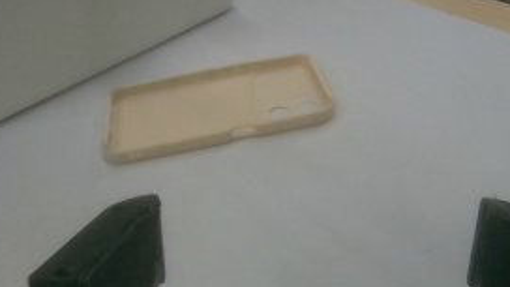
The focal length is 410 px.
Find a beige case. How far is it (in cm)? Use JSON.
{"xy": [210, 107], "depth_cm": 31.3}
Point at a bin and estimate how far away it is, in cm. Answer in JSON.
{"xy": [59, 21], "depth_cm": 30.7}
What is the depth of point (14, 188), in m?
0.272
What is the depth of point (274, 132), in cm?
29.1
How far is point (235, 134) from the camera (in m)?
0.289
